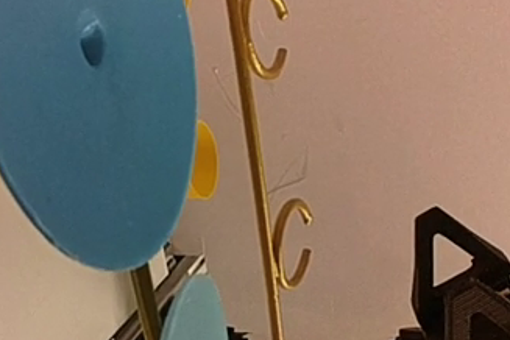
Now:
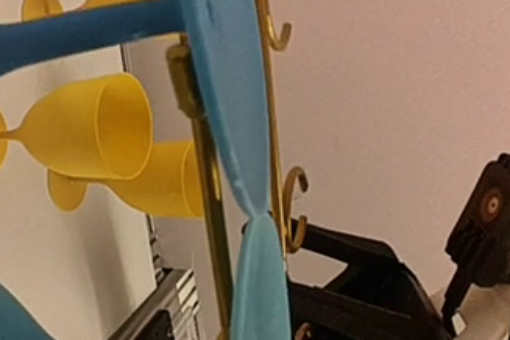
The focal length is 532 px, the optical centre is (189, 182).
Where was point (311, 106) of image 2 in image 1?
[310, 87]
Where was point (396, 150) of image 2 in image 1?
[397, 126]
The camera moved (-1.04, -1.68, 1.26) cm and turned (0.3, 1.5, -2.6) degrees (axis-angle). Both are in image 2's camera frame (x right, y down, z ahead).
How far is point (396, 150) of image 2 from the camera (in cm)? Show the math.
Same point in image 1: (397, 126)
Lens distortion: too large to triangulate
Depth by eye ≈ 67.5 cm
